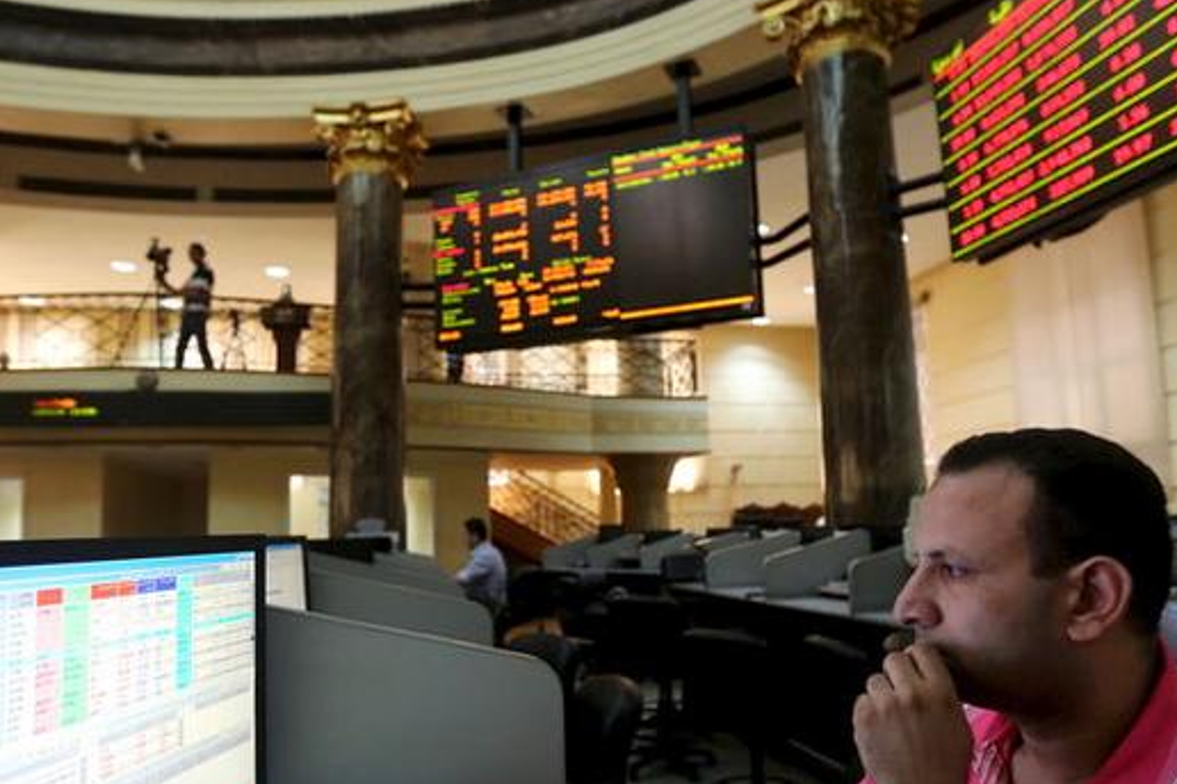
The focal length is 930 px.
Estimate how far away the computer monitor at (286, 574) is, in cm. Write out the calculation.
Opposite edges: (286, 536), (287, 609)
True size ≈ 18.1 cm
Size in the image = √((287 − 286)² + (609 − 536)²) = 73 px
Depth = focal length × true size ÷ size in the image = 930 × 18.1 ÷ 73 = 230.6 cm
